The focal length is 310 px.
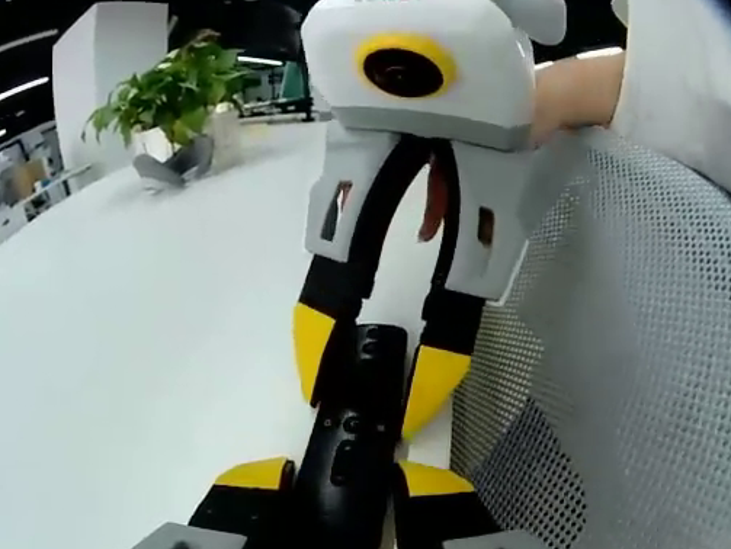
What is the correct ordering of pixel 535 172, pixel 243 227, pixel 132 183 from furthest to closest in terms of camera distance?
pixel 132 183 → pixel 243 227 → pixel 535 172

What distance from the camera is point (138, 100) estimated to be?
0.417 m

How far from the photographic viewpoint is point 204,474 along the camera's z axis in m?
0.104

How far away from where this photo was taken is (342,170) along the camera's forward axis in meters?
0.125

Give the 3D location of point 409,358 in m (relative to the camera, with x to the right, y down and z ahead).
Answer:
(0.026, 0.048, 0.172)

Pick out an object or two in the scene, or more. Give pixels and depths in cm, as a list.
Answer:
- black remote control (350, 436): 11.4 cm
- white table (99, 356): 15.2 cm
- potted plant (164, 87): 41.9 cm

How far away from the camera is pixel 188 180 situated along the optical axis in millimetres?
507

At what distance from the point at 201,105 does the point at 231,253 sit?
0.427 meters

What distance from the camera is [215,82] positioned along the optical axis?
475 millimetres

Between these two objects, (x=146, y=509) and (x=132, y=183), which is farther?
(x=132, y=183)

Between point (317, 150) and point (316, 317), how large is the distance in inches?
25.86

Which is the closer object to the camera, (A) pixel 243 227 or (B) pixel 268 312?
(B) pixel 268 312

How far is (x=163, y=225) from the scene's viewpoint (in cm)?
33.3

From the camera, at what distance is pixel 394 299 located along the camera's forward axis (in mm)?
218

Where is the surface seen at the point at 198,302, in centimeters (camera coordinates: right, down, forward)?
(-12.6, 1.9, 20.7)

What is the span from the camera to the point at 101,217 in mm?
396

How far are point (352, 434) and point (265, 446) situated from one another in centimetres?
4.4

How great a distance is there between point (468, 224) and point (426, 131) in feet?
0.125
